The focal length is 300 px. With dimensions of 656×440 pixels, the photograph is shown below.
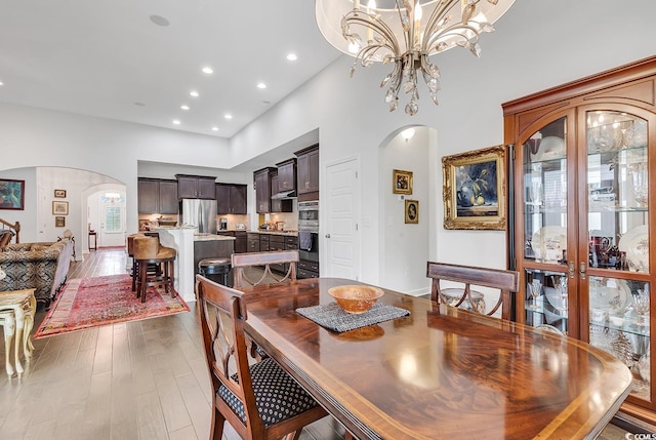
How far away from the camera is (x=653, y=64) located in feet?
5.31

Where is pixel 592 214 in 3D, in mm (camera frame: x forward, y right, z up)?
(1905, 1692, 33)

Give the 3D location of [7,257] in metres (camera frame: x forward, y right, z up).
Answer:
(3.74, -4.01, -0.48)

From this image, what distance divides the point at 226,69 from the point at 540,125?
177 inches

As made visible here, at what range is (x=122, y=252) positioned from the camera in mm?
10734

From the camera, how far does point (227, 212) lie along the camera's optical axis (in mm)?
9195

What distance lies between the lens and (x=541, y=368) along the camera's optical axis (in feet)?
3.02

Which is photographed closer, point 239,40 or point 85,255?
point 239,40

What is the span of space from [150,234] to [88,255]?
4803 millimetres

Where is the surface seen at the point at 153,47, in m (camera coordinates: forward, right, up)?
(4.20, -2.46, 2.42)

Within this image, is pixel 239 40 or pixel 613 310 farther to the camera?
pixel 239 40

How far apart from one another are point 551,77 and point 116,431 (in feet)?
12.3

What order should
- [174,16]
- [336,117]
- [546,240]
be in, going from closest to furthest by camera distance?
[546,240] → [174,16] → [336,117]

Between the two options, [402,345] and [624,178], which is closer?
[402,345]

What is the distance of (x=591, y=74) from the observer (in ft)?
6.57

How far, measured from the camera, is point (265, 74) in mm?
4961

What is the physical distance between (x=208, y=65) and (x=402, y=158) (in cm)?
334

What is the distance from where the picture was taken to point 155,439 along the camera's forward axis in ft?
5.47

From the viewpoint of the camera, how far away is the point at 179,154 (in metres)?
7.98

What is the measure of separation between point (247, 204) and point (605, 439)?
9.05m

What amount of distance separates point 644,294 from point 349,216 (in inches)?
123

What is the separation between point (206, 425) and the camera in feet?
5.89

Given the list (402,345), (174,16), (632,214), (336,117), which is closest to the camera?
(402,345)
